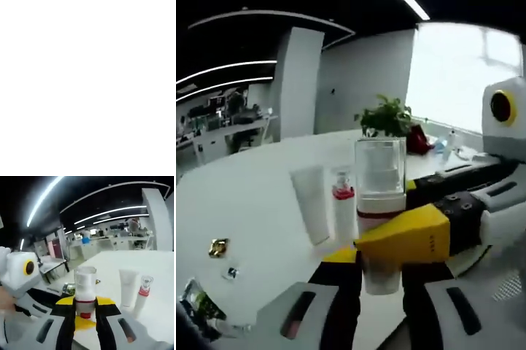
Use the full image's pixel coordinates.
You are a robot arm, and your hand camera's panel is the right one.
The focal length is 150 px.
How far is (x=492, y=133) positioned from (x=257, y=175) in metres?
0.743

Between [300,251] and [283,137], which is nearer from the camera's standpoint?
[300,251]

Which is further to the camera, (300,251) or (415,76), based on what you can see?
(415,76)

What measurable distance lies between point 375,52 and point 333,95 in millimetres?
1374

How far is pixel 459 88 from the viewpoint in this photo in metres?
1.543

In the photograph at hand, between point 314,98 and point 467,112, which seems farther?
point 314,98

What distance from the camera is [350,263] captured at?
8.5cm

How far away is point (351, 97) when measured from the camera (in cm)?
285.9

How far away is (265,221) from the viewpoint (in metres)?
0.369

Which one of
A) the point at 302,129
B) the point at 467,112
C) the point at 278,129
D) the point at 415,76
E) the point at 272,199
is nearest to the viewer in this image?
the point at 272,199

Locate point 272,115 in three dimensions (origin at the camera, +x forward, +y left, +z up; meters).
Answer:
(2.672, 1.622, 1.164)

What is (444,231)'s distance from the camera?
54 mm

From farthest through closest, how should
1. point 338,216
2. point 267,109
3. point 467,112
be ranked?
1. point 267,109
2. point 467,112
3. point 338,216

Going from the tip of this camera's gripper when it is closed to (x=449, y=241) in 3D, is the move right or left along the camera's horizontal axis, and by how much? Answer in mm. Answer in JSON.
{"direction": "right", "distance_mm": 26}

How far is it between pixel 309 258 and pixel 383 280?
25.0cm

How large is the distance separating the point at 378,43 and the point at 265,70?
396.4cm

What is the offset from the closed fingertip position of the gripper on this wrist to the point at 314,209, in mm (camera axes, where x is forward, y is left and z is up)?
(132, 82, -7)

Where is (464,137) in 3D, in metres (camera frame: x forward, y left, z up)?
(1.676, -1.546, 0.535)

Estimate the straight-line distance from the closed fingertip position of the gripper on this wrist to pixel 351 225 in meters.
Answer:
0.198

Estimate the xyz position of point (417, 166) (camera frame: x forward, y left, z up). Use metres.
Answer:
(0.749, -0.339, 0.044)

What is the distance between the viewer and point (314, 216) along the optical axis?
260 millimetres

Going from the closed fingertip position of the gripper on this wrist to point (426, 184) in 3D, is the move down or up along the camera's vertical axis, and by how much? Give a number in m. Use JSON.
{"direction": "up", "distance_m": 0.044}

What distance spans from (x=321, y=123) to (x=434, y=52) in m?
2.916

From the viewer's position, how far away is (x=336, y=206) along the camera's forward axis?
28.6cm

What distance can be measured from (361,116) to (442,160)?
610mm

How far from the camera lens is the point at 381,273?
0.085 meters

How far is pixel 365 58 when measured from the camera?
2392 mm
